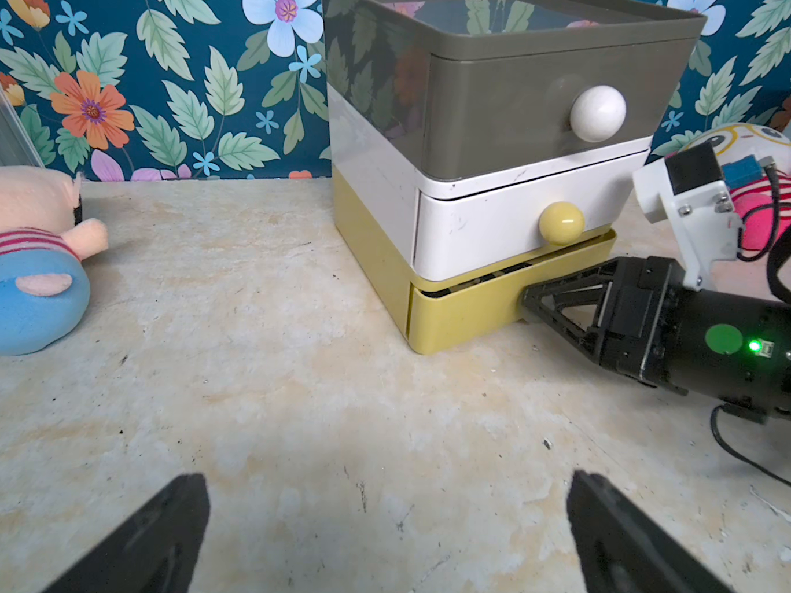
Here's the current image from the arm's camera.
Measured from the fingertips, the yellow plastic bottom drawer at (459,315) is 0.216 metres away.
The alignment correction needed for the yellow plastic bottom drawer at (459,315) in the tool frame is 0.050 metres to the right and 0.078 metres down.
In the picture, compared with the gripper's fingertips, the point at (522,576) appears lower.
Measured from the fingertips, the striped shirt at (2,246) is 0.344 metres away.
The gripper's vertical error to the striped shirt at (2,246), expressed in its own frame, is 0.022 metres down.
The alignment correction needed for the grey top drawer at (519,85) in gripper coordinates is 0.068 metres to the right and 0.078 metres up.
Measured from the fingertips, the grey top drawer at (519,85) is 0.198 metres away.
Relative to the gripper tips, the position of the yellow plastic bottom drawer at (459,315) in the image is higher.
